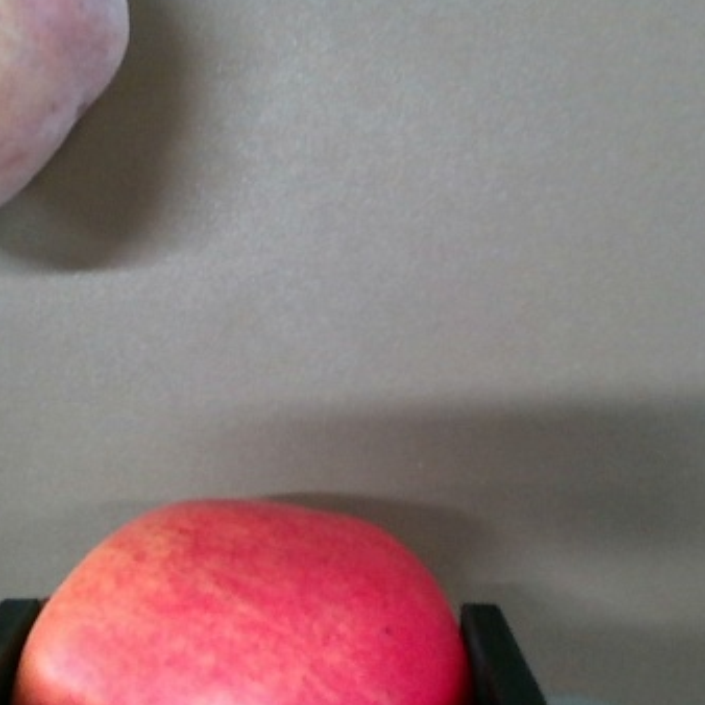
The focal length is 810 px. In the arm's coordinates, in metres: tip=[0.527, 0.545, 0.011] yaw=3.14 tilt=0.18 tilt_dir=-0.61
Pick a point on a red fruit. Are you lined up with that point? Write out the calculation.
Red fruit: at (247, 668)
Where the gripper would land: (256, 630)
Gap right in the picture ~ 0.009 m
Gap up in the picture ~ 0.013 m, ignoring height (the point only appears below the landing spot because of the viewpoint)
Picture right, in the arm's axes = (cos(yaw), sin(yaw)) = (cos(3.14), sin(3.14)) = (-1.000, 0.002)
Picture up, in the arm's axes = (-sin(yaw), cos(yaw)) = (-0.002, -1.000)
Move = gap right * picture right + gap up * picture up = 0.009 * (-1.000, 0.002) + 0.013 * (-0.002, -1.000) = (-0.009, -0.013) m
Target = tip + move = (0.527, 0.545) + (-0.009, -0.013) = (0.518, 0.532) m
Length of the move = sqrt((-0.009)**2 + (-0.013)**2) = 0.016 m
Lined up (within 0.02 m)? 0.016 < 0.02, so yes
